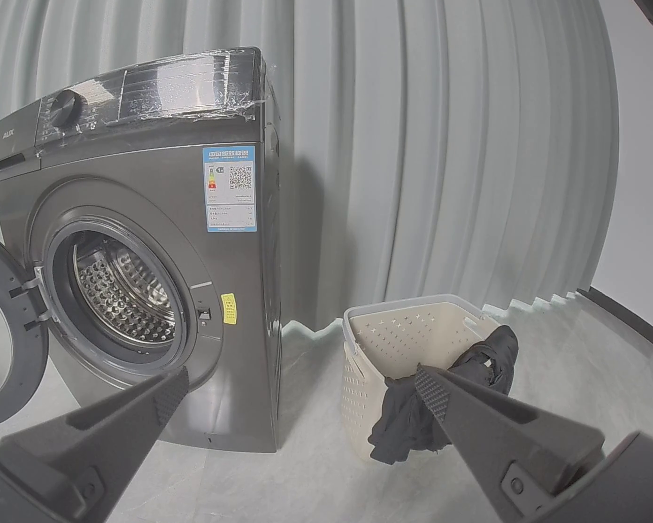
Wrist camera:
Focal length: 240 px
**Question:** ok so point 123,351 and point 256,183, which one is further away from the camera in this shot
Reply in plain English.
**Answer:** Of point 123,351 and point 256,183, the camera is farther from point 123,351.

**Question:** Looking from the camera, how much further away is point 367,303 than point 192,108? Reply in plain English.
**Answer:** The offset in depth of point 367,303 relative to point 192,108 is 81.8 cm.

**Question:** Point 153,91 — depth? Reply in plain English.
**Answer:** The picture puts point 153,91 at a depth of 21.7 cm.

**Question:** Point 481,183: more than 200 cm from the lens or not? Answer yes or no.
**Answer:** No

